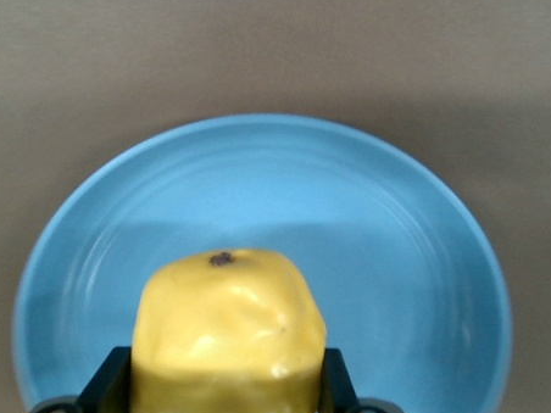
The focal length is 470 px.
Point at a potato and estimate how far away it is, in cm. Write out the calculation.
Pixel: (228, 362)
Edge pixels: (132, 366), (321, 373)
Size in pixels = √((321 − 132)² + (373 − 366)²) = 189 px
Actual size ≈ 5.7 cm
Distance = focal length × actual size / size in pixels = 470 × 5.7 / 189 = 14.2 cm
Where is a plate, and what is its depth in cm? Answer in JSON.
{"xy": [402, 245], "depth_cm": 20.0}
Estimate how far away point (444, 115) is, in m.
0.196
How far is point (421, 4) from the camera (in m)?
0.185
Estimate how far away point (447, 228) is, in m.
0.192
